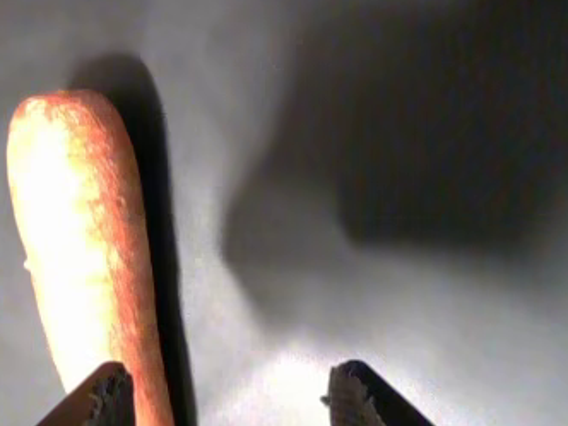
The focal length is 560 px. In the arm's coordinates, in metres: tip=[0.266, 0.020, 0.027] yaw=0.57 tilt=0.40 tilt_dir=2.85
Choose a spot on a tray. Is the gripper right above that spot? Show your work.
Tray: pixel (447, 89)
Where the gripper would land: (262, 318)
Offset right in the image ≈ 0.036 m
Offset up in the image ≈ 0.053 m
Image right, in the arm's axes = (cos(yaw), sin(yaw)) = (cos(0.57), sin(0.57)) = (0.842, 0.540)
Image up, in the arm's axes = (-sin(yaw), cos(yaw)) = (-0.540, 0.842)
Move = offset right × image right + offset up × image up = 0.036 × (0.842, 0.540) + 0.053 × (-0.540, 0.842) = (0.002, 0.064) m
Target = tip + move = (0.266, 0.020) + (0.002, 0.064) = (0.268, 0.084) m
Length of the move = √(0.002² + 0.064²) = 0.064 m
Lined up (within 0.02 m)? 0.064 ≥ 0.02, so no
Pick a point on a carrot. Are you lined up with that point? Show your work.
Carrot: pixel (77, 262)
Where the gripper would land: (262, 318)
Offset right in the image ≈ -0.032 m
Offset up in the image ≈ 0.018 m
Image right, in the arm's axes = (cos(yaw), sin(yaw)) = (cos(0.57), sin(0.57)) = (0.842, 0.540)
Image up, in the arm's axes = (-sin(yaw), cos(yaw)) = (-0.540, 0.842)
Move = offset right × image right + offset up × image up = -0.032 × (0.842, 0.540) + 0.018 × (-0.540, 0.842) = (-0.037, -0.002) m
Target = tip + move = (0.266, 0.020) + (-0.037, -0.002) = (0.229, 0.018) m
Length of the move = √((-0.037)² + (-0.002)²) = 0.037 m
Lined up (within 0.02 m)? 0.037 ≥ 0.02, so no
